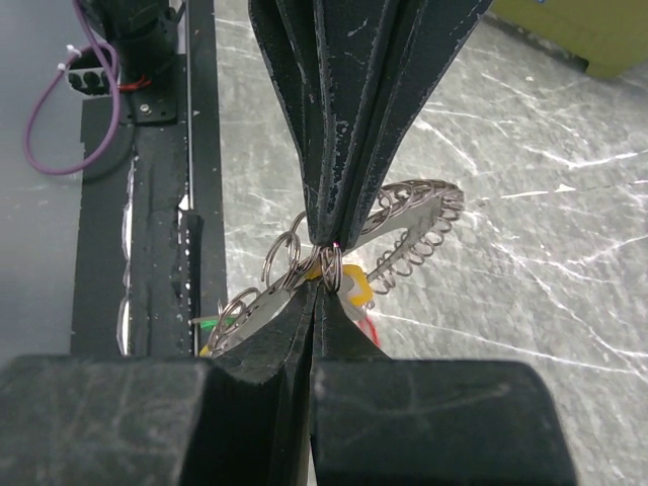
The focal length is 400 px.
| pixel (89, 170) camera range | 46.0 centimeters |
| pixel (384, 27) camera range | 7.9 centimeters |
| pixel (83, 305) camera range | 40.2 centimeters |
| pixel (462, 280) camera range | 43.8 centimeters |
